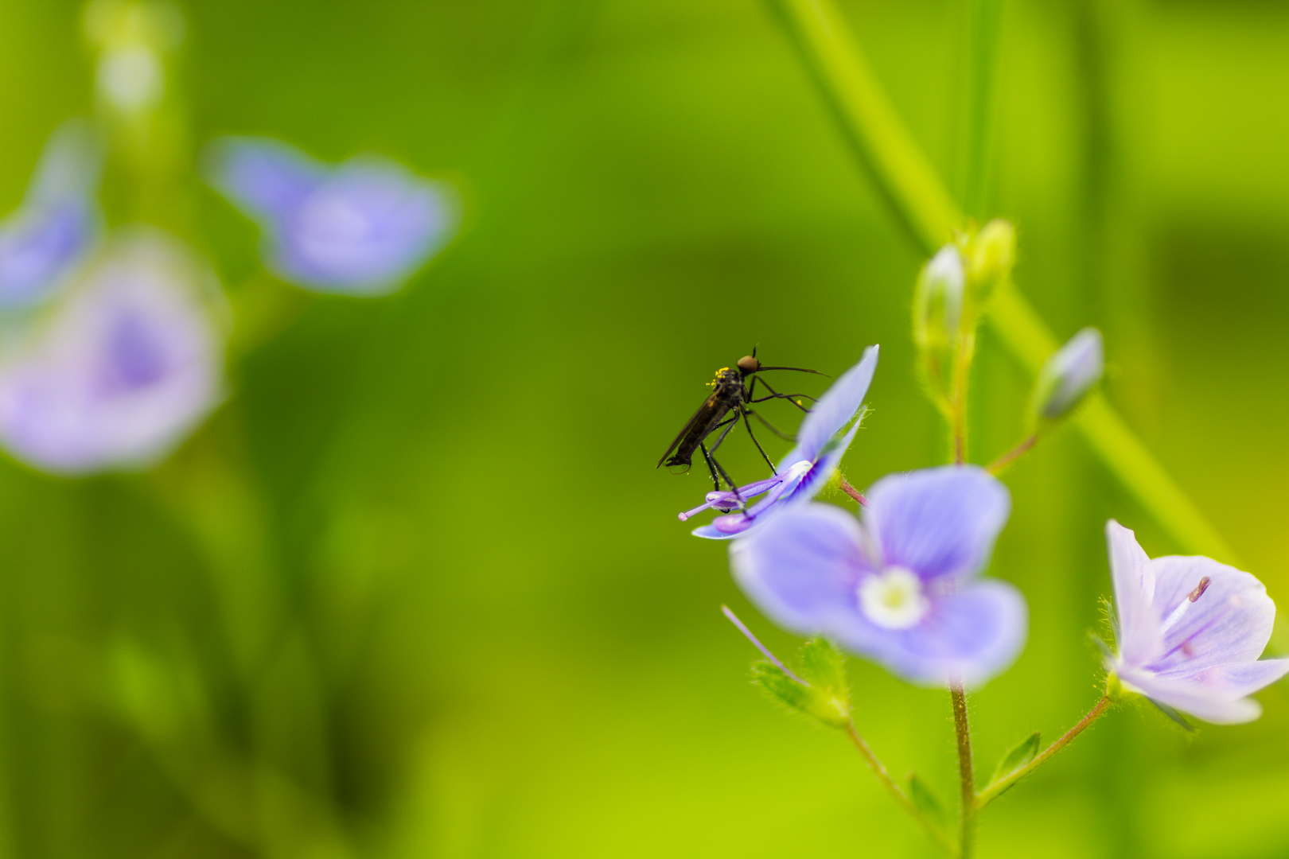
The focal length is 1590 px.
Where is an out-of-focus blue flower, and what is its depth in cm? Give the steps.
Position in the image: (895, 574)
Opposite edges: (730, 551), (1024, 598)
Size in pixels = √((1024 - 730)² + (598 - 551)²) = 298 px
Real size ≈ 1.0 cm
Distance = focal length × real size / size in pixels = 1590 × 1.0 / 298 = 5.3 cm
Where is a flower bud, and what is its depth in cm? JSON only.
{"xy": [940, 301], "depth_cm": 6.1}
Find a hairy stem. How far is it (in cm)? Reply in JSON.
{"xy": [1041, 755], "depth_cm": 6.0}
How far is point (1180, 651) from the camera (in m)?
0.06
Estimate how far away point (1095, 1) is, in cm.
8.9
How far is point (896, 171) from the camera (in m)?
0.08
